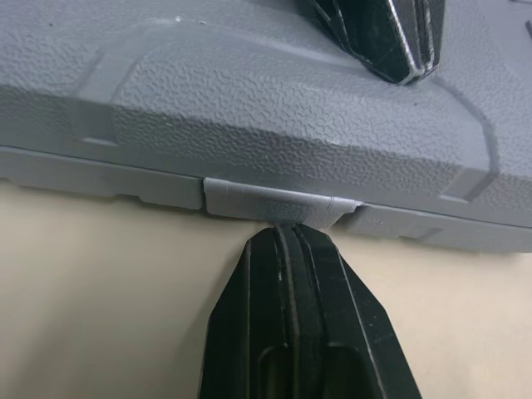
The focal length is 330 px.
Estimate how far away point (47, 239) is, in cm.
9.6
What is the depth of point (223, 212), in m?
0.093
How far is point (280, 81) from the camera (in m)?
0.071
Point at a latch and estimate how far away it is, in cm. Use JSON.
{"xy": [278, 204], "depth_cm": 8.6}
